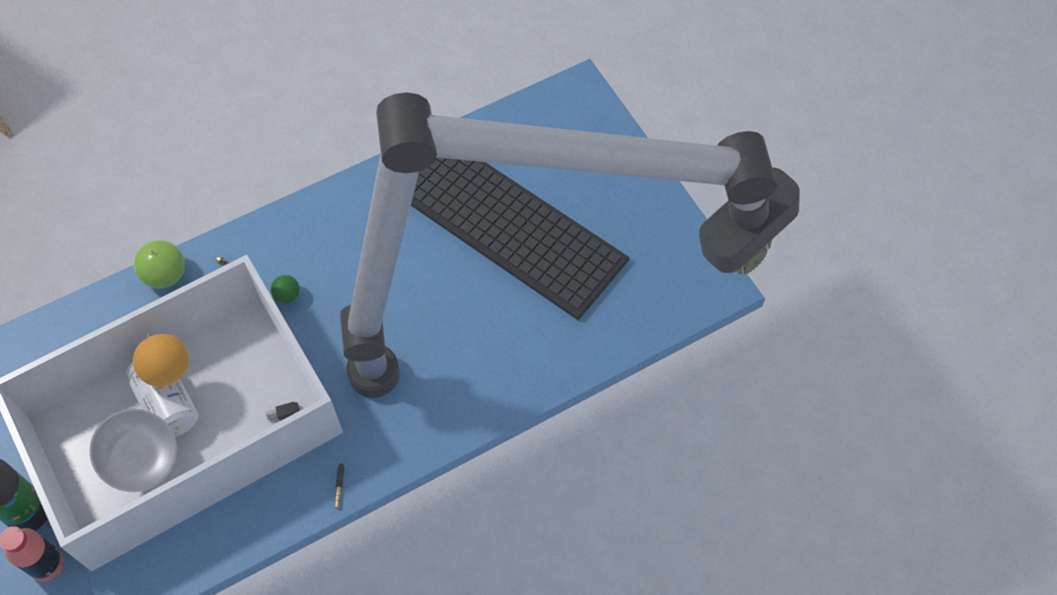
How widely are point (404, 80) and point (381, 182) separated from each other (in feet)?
5.653

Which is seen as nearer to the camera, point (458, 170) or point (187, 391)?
point (187, 391)

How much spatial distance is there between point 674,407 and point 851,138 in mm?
832

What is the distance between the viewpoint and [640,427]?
2540mm

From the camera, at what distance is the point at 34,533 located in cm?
154.8

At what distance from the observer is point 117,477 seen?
5.296 feet

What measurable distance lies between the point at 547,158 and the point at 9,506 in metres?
0.857

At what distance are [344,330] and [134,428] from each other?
325 millimetres

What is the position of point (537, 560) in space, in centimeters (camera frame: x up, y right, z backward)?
(-52.6, 1.7, -241.0)

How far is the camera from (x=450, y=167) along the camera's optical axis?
1894mm

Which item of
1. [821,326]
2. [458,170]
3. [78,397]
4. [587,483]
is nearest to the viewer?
[78,397]

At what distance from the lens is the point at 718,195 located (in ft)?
9.198

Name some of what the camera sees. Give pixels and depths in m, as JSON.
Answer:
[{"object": "bottle", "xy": [31, 553], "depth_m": 1.534}, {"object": "keyboard", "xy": [519, 232], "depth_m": 1.840}]

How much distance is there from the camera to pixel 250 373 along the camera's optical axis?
5.731ft

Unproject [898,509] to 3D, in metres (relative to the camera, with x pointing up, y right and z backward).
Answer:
(-0.433, 0.755, -2.461)

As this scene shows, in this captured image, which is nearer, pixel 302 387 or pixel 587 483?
pixel 302 387

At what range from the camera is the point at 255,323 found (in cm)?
178.4

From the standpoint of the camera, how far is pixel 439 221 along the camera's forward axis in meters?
1.853
